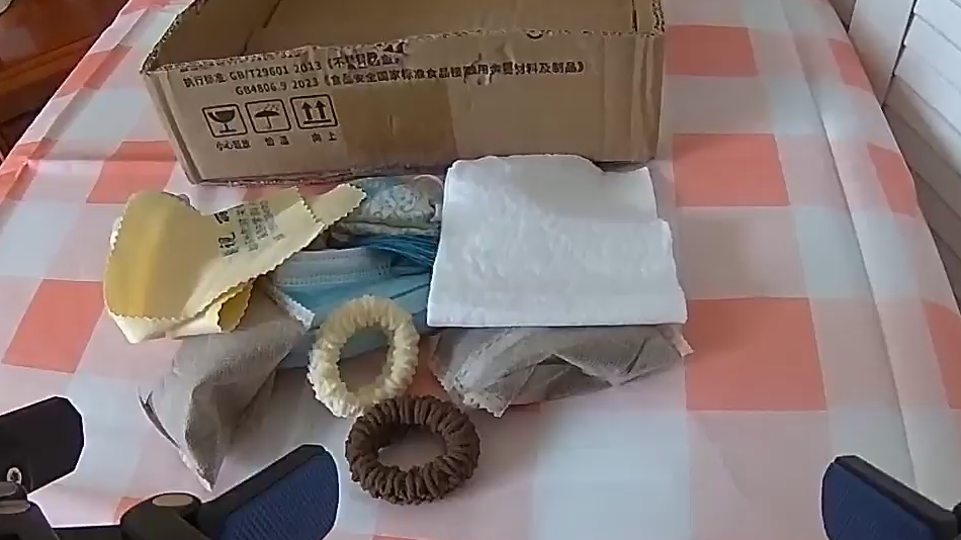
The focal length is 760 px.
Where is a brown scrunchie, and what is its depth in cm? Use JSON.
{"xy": [380, 427], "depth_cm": 26.5}
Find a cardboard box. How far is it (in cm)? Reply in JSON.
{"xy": [498, 34], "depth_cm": 31.0}
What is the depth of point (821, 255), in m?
0.333
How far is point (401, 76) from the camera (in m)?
0.324
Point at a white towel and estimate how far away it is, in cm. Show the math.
Position in the image: (543, 240)
Opposite edges: (440, 242), (671, 239)
Span in pixels = √((671 − 440)² + (242 − 239)²) = 231 px
Actual span ≈ 9.6 cm
Depth = focal length × actual span ÷ span in pixels = 760 × 9.6 ÷ 231 = 31.6 cm
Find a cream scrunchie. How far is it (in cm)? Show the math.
Position in the image: (368, 312)
Opposite edges: (308, 378), (414, 329)
Span in pixels = √((414 − 308)² + (378 − 329)²) = 117 px
Actual span ≈ 4.5 cm
Depth = focal length × actual span ÷ span in pixels = 760 × 4.5 ÷ 117 = 29.2 cm
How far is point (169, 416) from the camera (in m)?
0.257
